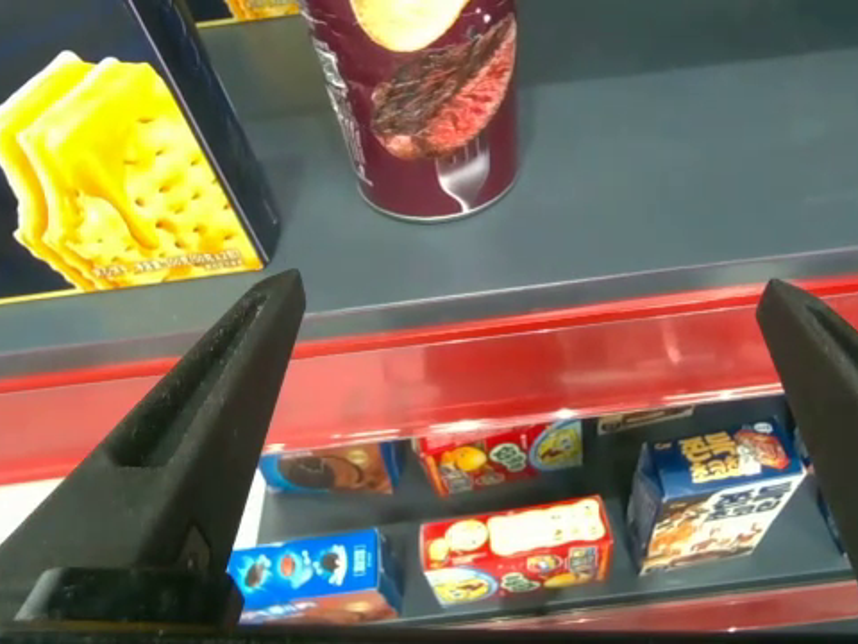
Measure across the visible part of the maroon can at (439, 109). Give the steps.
Actual size ≈ 6.0 cm
Endpoints: (334, 111), (515, 108)
Apparent size = √((515 − 334)² + (111 − 108)²) = 181 px
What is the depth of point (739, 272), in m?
0.194
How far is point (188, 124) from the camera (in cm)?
16.6
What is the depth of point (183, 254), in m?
0.195
